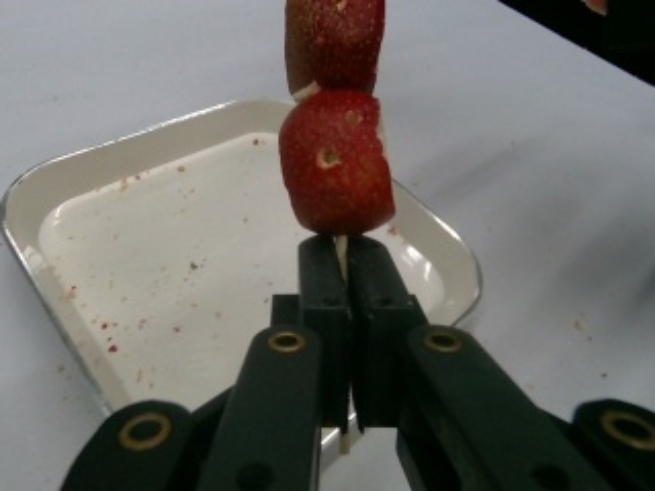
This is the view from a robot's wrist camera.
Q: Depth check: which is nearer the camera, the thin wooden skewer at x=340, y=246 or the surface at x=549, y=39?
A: It's the thin wooden skewer at x=340, y=246.
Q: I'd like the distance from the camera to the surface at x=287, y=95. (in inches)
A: It's roughly 10.6 in from the lens.
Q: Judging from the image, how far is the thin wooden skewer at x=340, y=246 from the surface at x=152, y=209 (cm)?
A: Roughly 12.2 cm.
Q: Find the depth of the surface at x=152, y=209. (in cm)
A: The depth is 18.8 cm.
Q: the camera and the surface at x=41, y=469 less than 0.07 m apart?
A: No
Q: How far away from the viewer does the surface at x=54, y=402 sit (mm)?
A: The camera is 135 mm from the surface at x=54, y=402.
